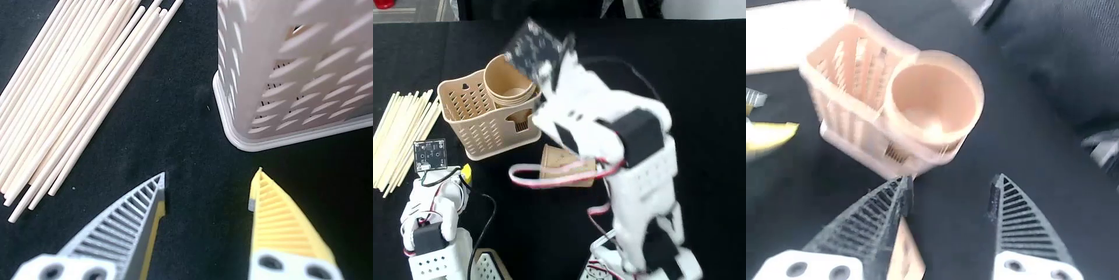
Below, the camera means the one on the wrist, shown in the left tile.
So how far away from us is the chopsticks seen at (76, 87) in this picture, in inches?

8.5 in

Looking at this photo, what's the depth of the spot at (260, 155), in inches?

7.1 in

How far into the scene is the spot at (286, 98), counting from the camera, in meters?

0.124 m

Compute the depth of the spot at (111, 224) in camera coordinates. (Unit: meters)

0.093 m

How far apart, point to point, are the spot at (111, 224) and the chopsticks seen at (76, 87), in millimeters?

153 mm

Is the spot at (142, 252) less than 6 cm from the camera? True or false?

false

